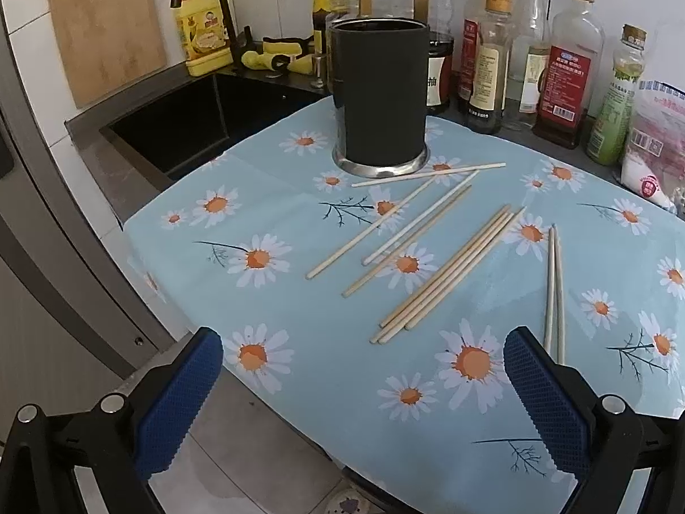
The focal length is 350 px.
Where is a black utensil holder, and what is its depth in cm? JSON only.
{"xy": [380, 89], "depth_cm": 33.1}
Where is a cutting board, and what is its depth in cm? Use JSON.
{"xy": [104, 19], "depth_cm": 50.6}
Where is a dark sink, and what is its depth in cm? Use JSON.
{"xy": [180, 129], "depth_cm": 75.4}
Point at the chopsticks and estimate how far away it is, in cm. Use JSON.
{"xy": [447, 271], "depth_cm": 29.1}
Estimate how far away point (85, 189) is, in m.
0.678
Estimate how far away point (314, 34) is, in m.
0.593
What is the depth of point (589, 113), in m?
0.428
